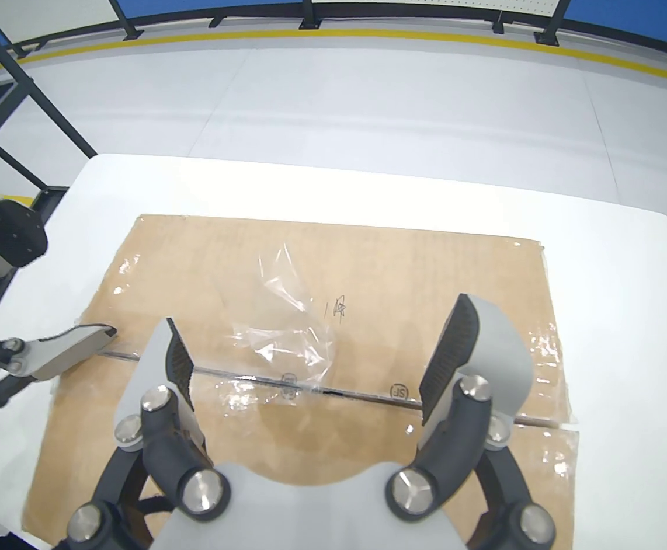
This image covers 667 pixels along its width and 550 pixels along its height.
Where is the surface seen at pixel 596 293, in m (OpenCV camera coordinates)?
(0.320, 0.024, 0.339)

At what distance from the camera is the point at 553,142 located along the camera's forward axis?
1.321 metres

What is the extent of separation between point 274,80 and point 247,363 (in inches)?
77.10

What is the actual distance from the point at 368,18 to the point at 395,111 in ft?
3.246

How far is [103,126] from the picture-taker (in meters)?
1.637

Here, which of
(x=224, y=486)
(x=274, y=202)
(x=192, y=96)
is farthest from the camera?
(x=192, y=96)

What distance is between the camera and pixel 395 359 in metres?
0.171

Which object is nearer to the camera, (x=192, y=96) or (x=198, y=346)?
(x=198, y=346)

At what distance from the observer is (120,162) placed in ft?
1.708

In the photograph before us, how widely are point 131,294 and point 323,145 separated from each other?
4.451 feet

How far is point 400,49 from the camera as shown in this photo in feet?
5.684

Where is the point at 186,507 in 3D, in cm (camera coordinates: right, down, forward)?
(-2.8, 4.4, 4.9)

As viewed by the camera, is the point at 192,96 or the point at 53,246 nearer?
the point at 53,246

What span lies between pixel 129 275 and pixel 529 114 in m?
1.834

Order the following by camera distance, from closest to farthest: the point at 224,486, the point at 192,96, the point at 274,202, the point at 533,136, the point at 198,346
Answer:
the point at 224,486
the point at 198,346
the point at 274,202
the point at 533,136
the point at 192,96

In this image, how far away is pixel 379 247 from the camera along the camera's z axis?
8.12 inches

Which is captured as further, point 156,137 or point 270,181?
point 156,137

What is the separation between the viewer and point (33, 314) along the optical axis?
390 millimetres

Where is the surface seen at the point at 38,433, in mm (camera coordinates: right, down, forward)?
(-206, 111, 172)

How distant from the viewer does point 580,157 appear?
1.273m

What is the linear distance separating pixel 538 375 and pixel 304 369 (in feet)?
0.452

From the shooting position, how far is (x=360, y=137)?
4.616 ft

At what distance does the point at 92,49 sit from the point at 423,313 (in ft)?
11.115
